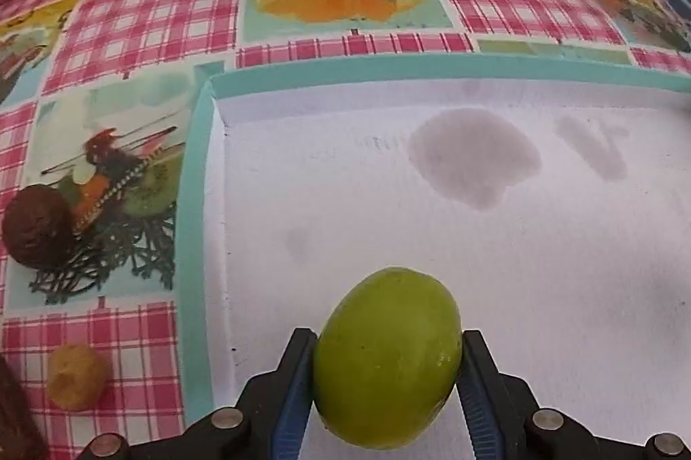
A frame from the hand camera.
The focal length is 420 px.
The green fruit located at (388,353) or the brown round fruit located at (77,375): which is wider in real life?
The green fruit.
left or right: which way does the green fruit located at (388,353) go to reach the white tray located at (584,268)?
Right.
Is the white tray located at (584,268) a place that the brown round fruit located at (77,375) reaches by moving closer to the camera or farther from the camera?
Farther.
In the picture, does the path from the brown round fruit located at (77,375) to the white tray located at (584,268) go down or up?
Up.
